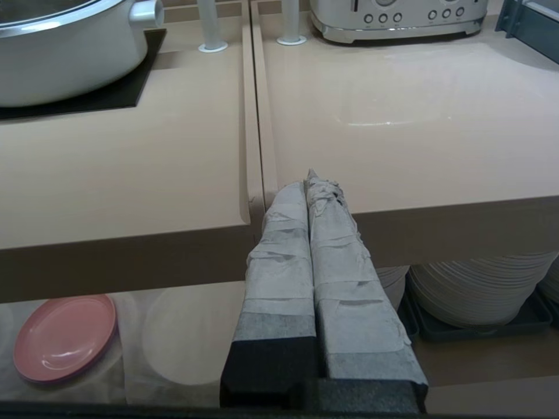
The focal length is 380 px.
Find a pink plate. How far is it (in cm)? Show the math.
Position in the image: (63, 337)
Endpoints: (15, 344), (114, 335)
Size in pixels = √((114 − 15)² + (344 − 335)²) = 99 px
True size ≈ 19.1 cm
Distance from the camera = focal length × true size / size in pixels = 380 × 19.1 / 99 = 73.3 cm
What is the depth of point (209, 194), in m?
0.38
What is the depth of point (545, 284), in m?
0.74
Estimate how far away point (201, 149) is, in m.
0.44
